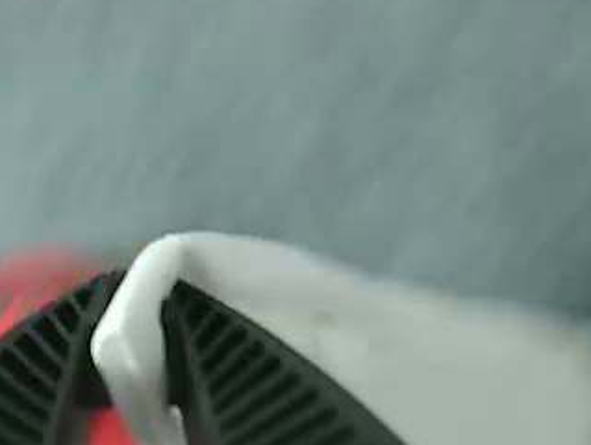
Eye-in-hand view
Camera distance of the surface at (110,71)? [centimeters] 48.3 cm
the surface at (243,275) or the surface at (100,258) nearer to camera the surface at (243,275)
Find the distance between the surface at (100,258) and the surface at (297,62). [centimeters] 14.5 cm
